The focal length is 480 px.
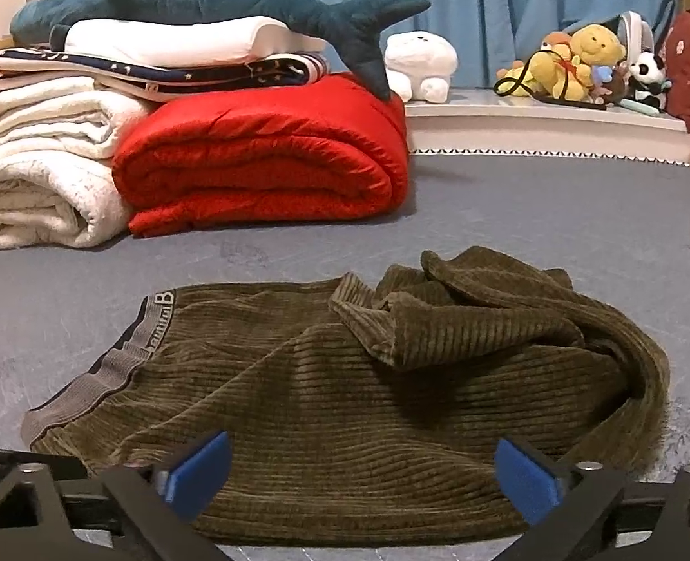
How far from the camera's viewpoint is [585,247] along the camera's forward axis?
0.64m

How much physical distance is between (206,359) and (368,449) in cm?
22.3

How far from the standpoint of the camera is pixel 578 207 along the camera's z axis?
2.603 feet

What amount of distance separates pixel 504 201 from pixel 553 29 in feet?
3.97

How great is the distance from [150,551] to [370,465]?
29.6 cm

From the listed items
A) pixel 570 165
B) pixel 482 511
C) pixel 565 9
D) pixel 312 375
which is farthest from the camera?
pixel 565 9

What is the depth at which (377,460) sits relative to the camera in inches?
13.27

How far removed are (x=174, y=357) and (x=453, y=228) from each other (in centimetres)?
48.1

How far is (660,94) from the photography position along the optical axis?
1.14 metres

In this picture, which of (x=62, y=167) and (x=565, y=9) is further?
(x=565, y=9)

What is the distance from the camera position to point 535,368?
327 mm

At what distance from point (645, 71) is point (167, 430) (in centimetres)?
156.4

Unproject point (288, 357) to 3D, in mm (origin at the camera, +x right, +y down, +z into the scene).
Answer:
(-50, 67, 415)

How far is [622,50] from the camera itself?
3.896 feet

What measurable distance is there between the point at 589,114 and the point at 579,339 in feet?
3.58

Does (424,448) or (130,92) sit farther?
(130,92)

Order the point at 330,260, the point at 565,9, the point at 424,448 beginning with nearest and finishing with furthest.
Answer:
the point at 424,448 < the point at 330,260 < the point at 565,9

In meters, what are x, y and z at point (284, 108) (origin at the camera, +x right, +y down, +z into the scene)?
(-0.108, -0.305, 0.806)

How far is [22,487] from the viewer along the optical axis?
70mm

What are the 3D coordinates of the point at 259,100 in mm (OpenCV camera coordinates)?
(-161, -337, 841)

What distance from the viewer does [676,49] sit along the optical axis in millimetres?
1065

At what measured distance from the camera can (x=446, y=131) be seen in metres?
1.28

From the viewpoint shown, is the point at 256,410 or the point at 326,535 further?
the point at 256,410
